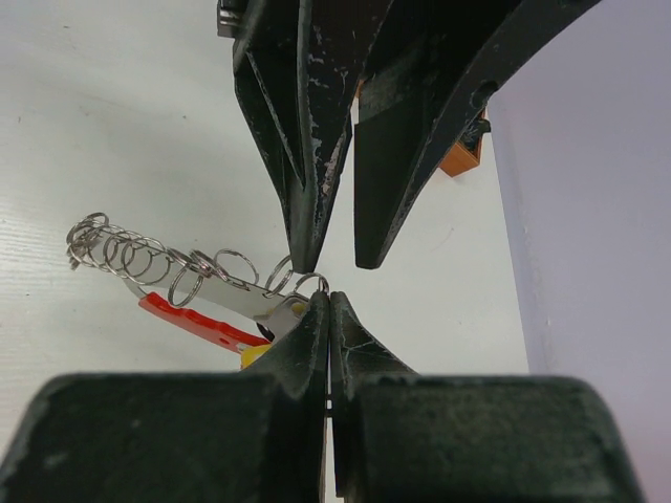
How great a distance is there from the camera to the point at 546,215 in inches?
25.46

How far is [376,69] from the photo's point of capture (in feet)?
0.50

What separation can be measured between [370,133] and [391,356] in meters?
0.10

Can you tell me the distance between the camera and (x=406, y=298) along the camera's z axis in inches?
19.19

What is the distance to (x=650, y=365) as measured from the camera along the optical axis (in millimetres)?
514

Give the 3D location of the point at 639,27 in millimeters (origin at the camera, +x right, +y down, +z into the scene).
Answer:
(428, -317, 572)

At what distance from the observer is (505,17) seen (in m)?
0.10

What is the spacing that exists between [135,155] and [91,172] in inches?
1.46

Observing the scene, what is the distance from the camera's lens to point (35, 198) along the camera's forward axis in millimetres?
286

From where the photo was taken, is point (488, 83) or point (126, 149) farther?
point (126, 149)

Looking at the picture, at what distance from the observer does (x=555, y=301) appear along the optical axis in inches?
24.41

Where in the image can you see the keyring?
(199, 274)

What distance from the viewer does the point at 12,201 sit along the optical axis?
0.28 meters

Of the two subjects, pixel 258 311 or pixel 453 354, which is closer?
pixel 258 311

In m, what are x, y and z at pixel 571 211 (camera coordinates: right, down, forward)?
(0.358, -0.063, 0.615)

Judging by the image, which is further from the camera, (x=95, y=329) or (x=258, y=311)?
(x=95, y=329)

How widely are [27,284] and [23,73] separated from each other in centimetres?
15.8

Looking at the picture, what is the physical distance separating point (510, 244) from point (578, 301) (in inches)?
5.11
